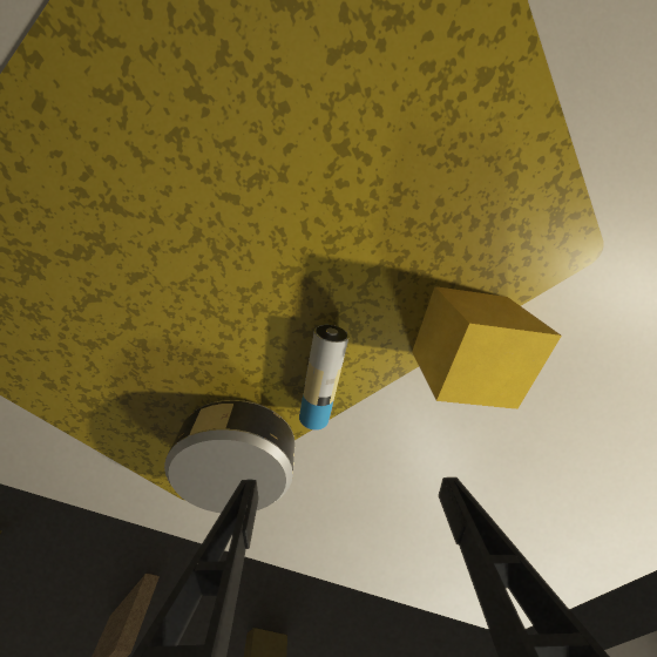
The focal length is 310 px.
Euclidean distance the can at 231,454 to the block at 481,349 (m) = 0.16
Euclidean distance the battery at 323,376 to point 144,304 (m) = 0.11
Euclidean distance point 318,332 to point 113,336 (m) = 0.13
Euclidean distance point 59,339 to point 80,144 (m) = 0.12
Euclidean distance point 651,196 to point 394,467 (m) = 0.24
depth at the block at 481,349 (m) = 0.15
